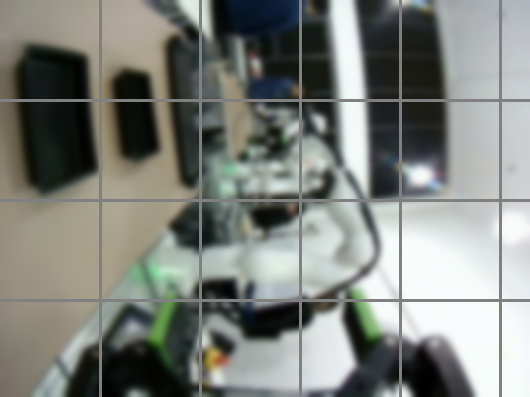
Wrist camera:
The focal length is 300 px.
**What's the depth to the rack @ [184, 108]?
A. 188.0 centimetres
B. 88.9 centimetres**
B

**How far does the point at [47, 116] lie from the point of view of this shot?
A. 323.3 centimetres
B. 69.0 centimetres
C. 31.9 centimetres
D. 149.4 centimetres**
C

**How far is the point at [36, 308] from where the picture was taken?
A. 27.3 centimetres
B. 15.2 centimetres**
A

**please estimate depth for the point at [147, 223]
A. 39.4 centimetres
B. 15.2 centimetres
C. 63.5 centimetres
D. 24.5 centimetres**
C

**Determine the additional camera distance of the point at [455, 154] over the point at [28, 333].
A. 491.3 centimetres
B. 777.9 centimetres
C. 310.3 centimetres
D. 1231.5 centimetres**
A

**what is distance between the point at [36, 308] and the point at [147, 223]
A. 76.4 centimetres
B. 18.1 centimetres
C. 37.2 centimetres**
C

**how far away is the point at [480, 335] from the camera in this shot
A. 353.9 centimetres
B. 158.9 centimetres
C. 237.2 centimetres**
C

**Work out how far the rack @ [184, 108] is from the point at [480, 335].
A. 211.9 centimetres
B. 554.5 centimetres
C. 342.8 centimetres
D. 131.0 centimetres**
C

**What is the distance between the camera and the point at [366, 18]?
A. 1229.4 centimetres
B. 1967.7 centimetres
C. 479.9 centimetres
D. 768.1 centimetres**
C

